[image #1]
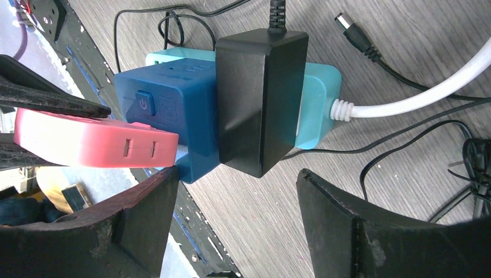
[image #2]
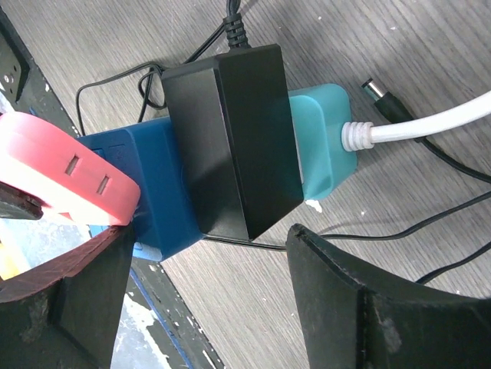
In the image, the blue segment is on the right.
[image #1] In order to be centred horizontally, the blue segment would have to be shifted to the right.
